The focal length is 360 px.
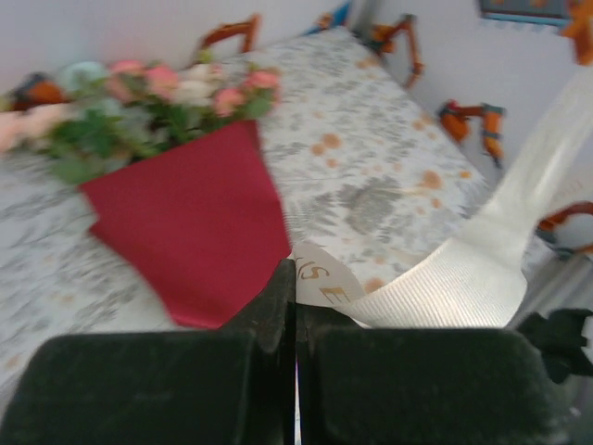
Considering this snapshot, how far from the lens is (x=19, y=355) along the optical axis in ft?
1.464

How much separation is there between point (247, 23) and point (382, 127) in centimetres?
34.9

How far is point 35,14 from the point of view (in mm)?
503

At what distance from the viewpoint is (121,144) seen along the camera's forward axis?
581 millimetres

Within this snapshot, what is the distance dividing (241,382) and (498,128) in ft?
2.934

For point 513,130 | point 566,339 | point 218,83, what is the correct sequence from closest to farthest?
1. point 566,339
2. point 218,83
3. point 513,130

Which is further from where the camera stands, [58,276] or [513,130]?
[513,130]

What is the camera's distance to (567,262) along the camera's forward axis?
0.724 m

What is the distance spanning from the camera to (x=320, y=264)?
13.7 centimetres

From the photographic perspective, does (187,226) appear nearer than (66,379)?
No

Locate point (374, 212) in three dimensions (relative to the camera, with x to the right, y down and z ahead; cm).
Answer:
(15.0, -1.9, 66.7)

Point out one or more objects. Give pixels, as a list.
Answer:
- ribbon [445,278]

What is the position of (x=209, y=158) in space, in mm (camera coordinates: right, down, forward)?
(-131, -103, 572)

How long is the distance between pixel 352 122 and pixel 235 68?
269 mm

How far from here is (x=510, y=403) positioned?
0.030 metres

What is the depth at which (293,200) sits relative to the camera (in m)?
0.639

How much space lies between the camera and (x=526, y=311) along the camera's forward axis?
0.649 m

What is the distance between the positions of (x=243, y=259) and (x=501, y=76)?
0.640 meters
